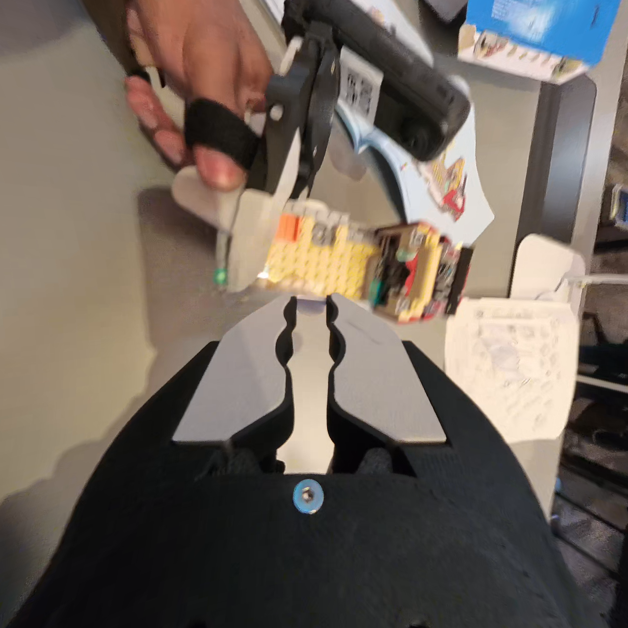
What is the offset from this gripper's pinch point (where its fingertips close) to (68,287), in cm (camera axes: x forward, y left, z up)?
(4.2, 17.3, 1.1)

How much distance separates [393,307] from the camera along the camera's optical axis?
0.17m

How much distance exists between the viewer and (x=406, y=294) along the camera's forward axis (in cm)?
16.3

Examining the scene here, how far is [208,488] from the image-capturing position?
0.05 meters

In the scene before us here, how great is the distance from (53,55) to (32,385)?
22.2cm

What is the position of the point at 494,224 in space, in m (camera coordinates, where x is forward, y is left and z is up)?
(0.343, -0.234, 0.117)

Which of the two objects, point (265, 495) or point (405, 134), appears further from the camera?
point (405, 134)

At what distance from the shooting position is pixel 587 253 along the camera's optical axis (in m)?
0.43

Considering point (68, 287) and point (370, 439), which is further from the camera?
point (68, 287)

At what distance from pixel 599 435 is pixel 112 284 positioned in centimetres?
197.7

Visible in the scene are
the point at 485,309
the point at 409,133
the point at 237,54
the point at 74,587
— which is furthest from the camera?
the point at 485,309

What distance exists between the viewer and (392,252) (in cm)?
17.7

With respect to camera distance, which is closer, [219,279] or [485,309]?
[219,279]

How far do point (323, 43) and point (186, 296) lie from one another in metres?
0.18

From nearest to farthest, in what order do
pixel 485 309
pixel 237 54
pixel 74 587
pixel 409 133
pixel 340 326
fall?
1. pixel 74 587
2. pixel 340 326
3. pixel 237 54
4. pixel 409 133
5. pixel 485 309

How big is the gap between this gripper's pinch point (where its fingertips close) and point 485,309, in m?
0.29

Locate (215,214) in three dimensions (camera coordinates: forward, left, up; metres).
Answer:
(0.140, 0.053, 0.053)

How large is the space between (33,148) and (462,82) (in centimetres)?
41.4

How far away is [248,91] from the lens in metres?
0.15

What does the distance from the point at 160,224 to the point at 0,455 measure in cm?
19.2

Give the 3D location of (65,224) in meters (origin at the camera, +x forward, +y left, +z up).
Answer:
(0.183, 0.173, 0.062)

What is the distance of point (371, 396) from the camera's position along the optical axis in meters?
0.07

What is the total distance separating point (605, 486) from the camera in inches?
42.86

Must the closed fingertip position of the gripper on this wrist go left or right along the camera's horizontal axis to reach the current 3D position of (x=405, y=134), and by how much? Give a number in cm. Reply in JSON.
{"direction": "right", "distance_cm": 5.9}

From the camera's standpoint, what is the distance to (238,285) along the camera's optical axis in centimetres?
14.6

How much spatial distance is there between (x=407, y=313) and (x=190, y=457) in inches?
5.40

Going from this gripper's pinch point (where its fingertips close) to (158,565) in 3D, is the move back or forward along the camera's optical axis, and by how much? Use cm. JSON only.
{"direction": "back", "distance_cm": 10.3}
